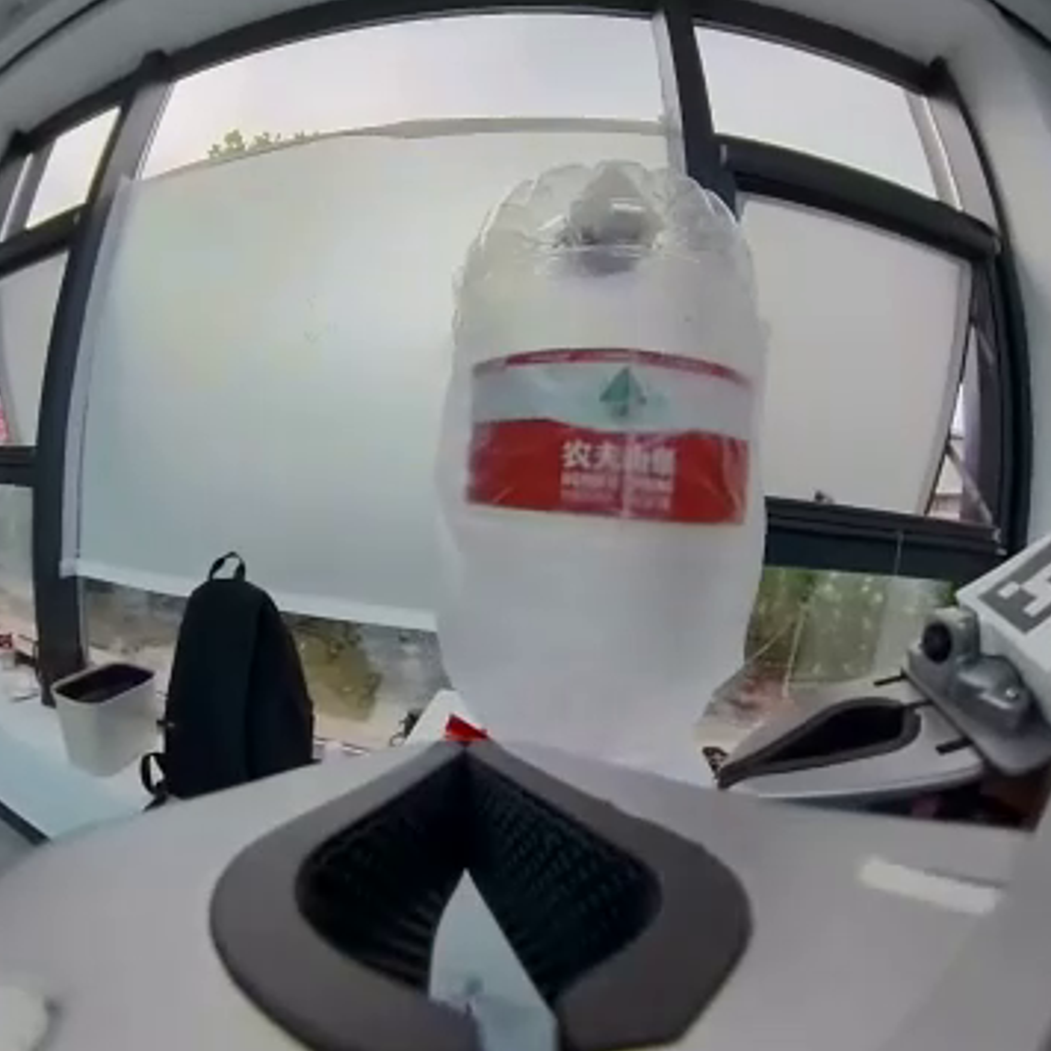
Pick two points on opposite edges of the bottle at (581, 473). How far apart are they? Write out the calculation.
Physical size ≈ 22.5 cm
Edges: (438, 473), (757, 473)
Size in the image = 757 - 438 = 319 px
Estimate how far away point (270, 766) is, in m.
0.759
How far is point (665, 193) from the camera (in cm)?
24.1
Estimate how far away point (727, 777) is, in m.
0.148
